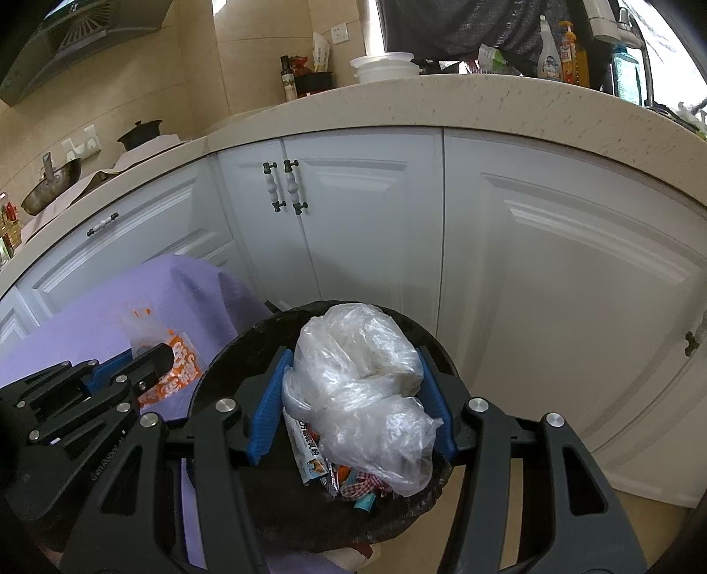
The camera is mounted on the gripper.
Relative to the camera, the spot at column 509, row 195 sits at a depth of 10.4 in.
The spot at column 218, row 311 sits 16.7 in from the camera.
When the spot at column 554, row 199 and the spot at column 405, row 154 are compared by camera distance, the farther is the spot at column 405, row 154.
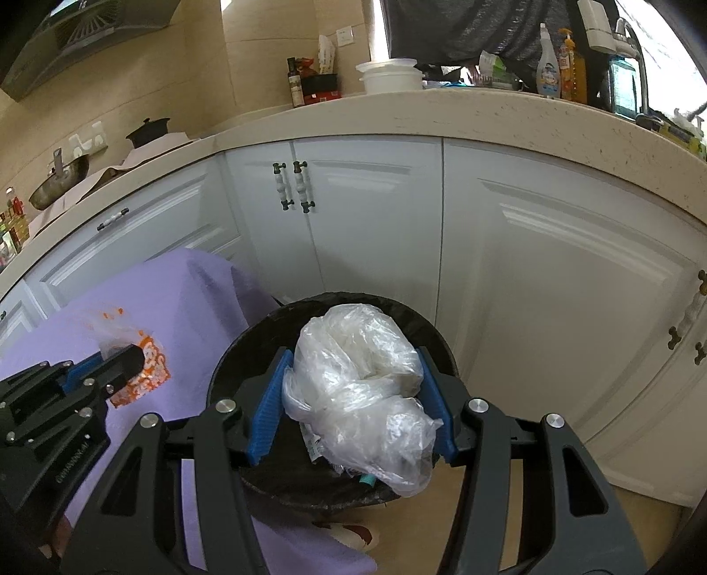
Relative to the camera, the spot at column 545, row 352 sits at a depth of 13.7 in.
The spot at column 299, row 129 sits 17.7 in from the camera.
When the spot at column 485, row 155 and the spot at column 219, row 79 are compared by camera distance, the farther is the spot at column 219, row 79.
